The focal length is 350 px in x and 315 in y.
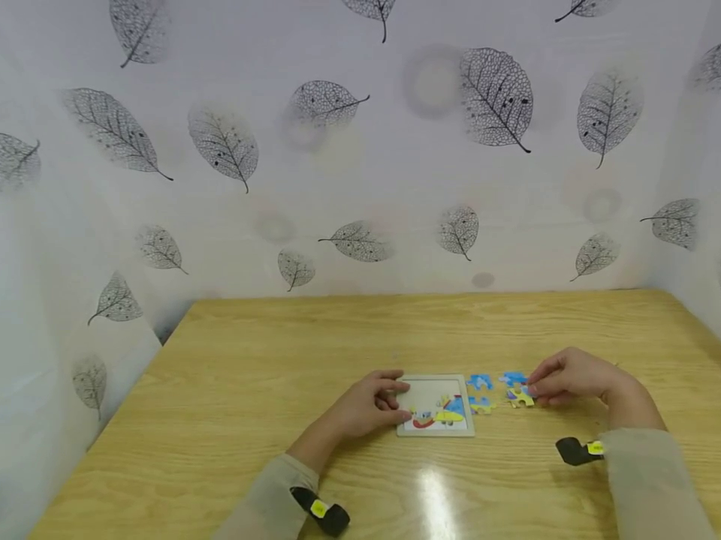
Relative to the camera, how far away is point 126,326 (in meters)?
0.617

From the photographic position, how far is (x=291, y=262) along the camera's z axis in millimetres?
723

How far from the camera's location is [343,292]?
761mm

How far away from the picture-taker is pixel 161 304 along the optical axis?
750mm

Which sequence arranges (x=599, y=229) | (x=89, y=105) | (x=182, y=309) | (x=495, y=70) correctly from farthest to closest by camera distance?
(x=182, y=309) → (x=599, y=229) → (x=89, y=105) → (x=495, y=70)

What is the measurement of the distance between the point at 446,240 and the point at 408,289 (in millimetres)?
145

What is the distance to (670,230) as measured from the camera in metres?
0.631

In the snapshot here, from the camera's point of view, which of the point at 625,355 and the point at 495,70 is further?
the point at 625,355

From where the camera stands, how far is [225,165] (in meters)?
0.598

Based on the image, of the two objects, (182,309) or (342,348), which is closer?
(342,348)

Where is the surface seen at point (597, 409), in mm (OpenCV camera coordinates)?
(338, 221, 495)

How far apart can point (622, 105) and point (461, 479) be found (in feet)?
2.024

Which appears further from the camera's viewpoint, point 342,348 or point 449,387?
point 342,348

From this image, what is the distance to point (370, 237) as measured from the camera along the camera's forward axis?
2.199 feet

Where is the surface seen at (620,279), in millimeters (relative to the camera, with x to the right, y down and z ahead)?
(517, 21, 688)

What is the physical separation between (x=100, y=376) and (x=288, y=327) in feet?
0.990

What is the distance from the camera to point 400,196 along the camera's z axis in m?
0.610

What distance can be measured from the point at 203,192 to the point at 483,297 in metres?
0.577

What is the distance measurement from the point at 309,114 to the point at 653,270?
69.8 cm

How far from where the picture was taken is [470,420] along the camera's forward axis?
506 mm

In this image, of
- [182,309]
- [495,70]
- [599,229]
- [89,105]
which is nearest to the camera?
[495,70]

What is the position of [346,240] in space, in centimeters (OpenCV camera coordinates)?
(-2.7, -6.2, 68.2)

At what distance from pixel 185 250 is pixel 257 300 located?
0.589ft
